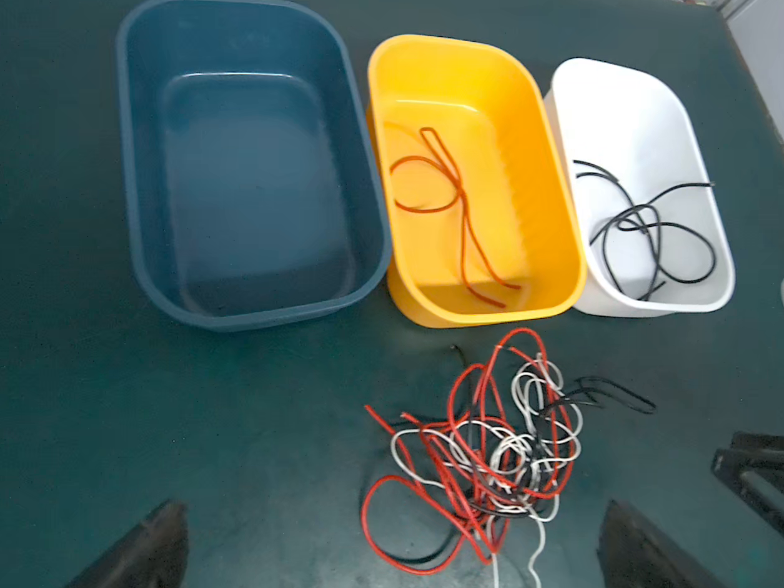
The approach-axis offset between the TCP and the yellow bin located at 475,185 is 35.0 centimeters.
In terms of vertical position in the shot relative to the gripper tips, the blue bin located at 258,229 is further up.
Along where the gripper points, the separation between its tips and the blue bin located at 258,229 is 26.2 centimeters.
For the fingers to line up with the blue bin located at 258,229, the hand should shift 10.8 centimeters left.
